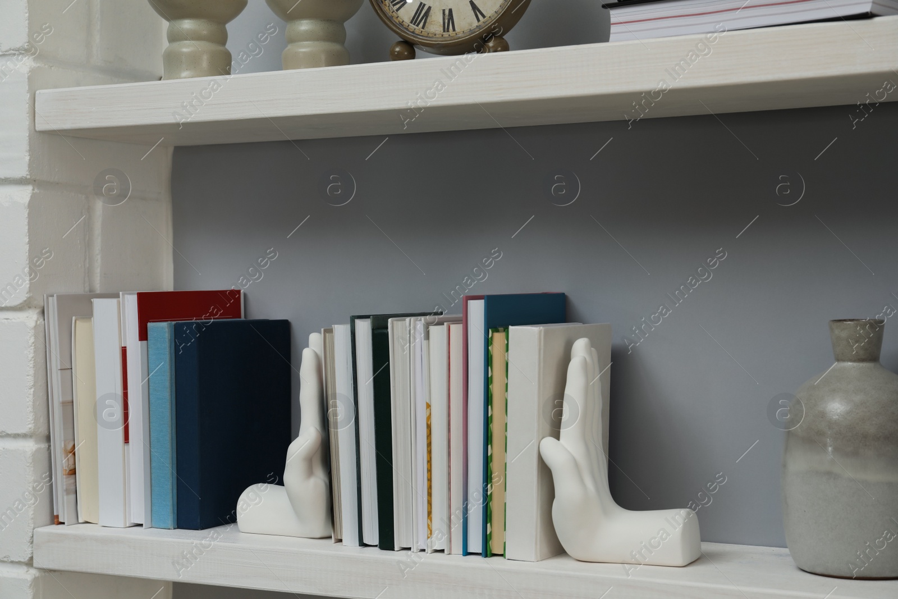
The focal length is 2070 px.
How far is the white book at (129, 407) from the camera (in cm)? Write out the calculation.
Opposite edges: (127, 293), (136, 523)
Actual size ~ 22.3 cm
Size in the image = sqrt((136 - 127)**2 + (523 - 293)**2) = 230 px
Distance = focal length * actual size / size in the image = 2070 * 22.3 / 230 = 200.7 cm
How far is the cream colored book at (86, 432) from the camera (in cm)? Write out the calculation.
Opposite edges: (81, 316), (89, 522)
Actual size ~ 20.1 cm
Size in the image = sqrt((89 - 81)**2 + (522 - 316)**2) = 206 px
Distance = focal length * actual size / size in the image = 2070 * 20.1 / 206 = 202.0 cm
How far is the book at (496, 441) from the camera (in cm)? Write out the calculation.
Opposite edges: (498, 327), (495, 554)
Actual size ~ 20.6 cm
Size in the image = sqrt((498 - 495)**2 + (554 - 327)**2) = 227 px
Distance = focal length * actual size / size in the image = 2070 * 20.6 / 227 = 187.9 cm
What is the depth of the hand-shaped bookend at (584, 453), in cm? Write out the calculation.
Opposite edges: (570, 351), (696, 560)
Actual size ~ 21.9 cm
Size in the image = sqrt((696 - 570)**2 + (560 - 351)**2) = 244 px
Distance = focal length * actual size / size in the image = 2070 * 21.9 / 244 = 185.8 cm
